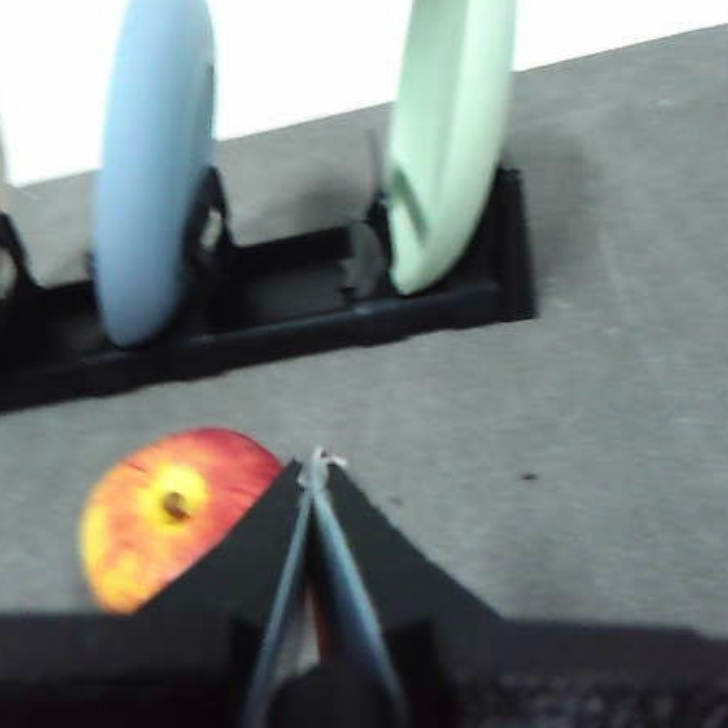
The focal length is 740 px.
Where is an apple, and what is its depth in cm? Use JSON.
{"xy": [167, 503], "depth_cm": 23.2}
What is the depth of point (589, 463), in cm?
28.5
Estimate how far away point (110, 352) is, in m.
0.39
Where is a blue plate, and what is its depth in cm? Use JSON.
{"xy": [156, 164], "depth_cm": 31.2}
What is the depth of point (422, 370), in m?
0.36
